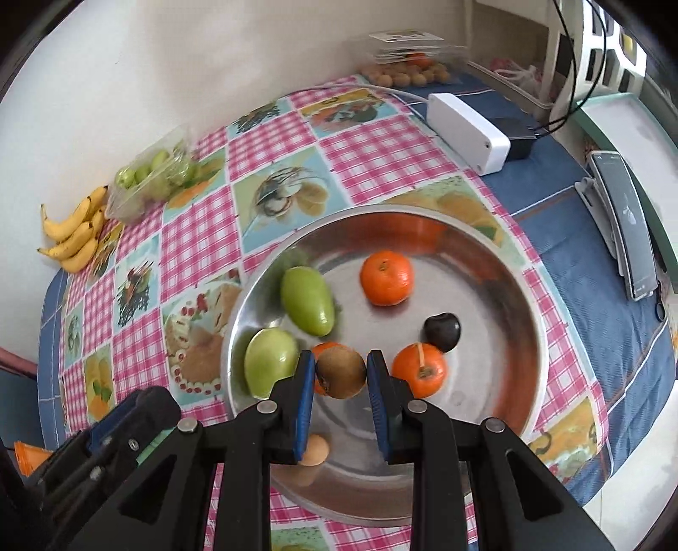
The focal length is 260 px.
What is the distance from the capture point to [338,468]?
6.36 inches

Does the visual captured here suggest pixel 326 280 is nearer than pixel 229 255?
Yes

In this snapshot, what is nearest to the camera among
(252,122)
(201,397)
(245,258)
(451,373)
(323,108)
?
(451,373)

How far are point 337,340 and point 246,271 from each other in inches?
4.45

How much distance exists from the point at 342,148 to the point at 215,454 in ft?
1.009

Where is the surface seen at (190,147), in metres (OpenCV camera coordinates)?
(-0.224, -0.218, 0.304)

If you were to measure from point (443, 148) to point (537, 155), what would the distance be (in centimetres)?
13.3

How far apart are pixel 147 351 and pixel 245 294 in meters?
0.169

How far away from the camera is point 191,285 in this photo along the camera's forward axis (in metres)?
0.251

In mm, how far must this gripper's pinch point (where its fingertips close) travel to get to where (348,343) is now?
67

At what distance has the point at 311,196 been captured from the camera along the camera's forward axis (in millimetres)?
257

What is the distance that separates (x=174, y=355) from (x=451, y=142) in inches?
15.13

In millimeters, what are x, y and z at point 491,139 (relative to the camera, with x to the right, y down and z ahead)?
(145, -144, 183)

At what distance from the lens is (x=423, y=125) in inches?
10.48

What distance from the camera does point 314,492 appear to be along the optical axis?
0.455 ft

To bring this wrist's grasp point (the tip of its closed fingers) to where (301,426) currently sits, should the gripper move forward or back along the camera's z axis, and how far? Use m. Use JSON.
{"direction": "back", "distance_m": 0.055}

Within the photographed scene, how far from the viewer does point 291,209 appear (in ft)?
0.842

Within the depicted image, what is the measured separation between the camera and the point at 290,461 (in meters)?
0.065

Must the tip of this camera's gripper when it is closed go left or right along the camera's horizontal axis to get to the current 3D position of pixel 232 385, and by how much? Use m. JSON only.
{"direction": "left", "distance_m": 0.080}

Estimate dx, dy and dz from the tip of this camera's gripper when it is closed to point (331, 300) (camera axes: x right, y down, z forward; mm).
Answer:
(-6, -30, 63)

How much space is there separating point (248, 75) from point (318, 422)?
0.513m

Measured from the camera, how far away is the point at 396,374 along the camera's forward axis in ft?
0.513

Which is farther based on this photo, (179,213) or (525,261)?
(179,213)

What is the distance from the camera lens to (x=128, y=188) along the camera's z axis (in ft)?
1.069

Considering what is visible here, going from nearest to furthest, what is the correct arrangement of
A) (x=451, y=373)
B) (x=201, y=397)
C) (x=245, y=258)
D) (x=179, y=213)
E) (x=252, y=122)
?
(x=451, y=373), (x=201, y=397), (x=245, y=258), (x=179, y=213), (x=252, y=122)

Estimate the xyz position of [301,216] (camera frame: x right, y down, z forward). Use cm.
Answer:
(-3.6, -7.5, 25.0)

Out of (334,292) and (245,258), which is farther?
(245,258)
